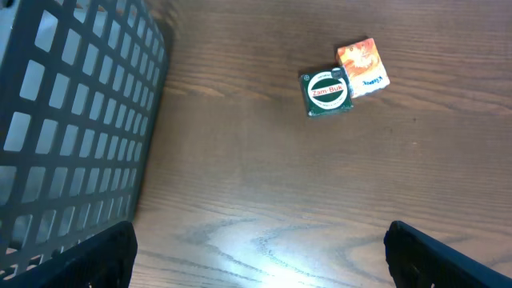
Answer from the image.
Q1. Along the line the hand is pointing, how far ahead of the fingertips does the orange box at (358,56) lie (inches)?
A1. 12.7

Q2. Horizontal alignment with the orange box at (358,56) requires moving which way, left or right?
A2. right

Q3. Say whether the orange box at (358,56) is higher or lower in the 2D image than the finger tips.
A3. higher

